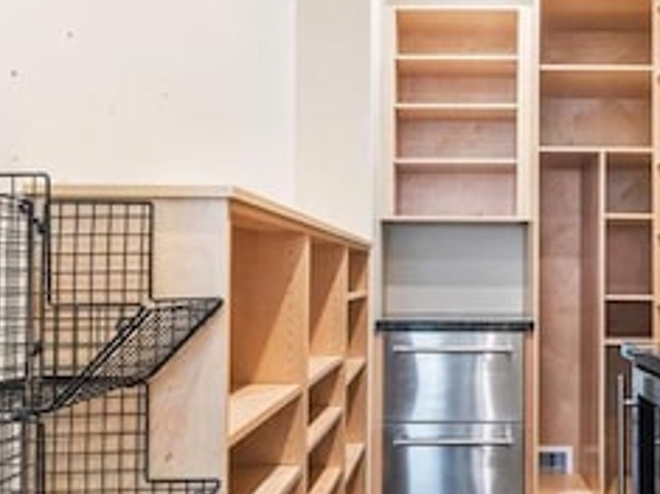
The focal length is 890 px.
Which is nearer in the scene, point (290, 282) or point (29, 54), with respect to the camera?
point (29, 54)

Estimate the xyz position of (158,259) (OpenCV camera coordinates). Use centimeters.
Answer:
(-28, 2, 153)

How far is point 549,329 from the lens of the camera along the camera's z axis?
441 cm

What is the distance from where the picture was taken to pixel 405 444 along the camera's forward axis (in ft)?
12.8

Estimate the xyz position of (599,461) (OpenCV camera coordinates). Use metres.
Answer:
(1.28, 1.02, 4.08)

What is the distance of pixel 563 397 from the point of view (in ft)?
14.4

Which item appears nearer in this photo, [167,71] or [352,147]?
[167,71]

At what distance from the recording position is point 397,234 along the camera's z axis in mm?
4501

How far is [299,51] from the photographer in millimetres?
4004

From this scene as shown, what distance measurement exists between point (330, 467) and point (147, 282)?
5.75 ft

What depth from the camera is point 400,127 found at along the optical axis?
15.0 ft

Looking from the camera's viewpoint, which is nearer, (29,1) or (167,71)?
(29,1)

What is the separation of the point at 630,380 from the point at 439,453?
1.45 meters

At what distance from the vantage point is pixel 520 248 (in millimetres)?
4422

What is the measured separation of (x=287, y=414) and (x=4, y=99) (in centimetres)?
119

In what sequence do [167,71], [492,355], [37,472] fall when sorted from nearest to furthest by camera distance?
[37,472] → [167,71] → [492,355]

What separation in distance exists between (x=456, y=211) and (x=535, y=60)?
2.86 feet

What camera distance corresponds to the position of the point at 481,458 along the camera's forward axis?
386cm

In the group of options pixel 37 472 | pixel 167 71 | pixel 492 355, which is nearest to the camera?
pixel 37 472

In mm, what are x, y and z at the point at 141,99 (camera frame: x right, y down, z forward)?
(-402, -322, 2034)

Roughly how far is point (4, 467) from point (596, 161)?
331cm

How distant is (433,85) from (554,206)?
88 centimetres

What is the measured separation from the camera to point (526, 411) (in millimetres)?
3836
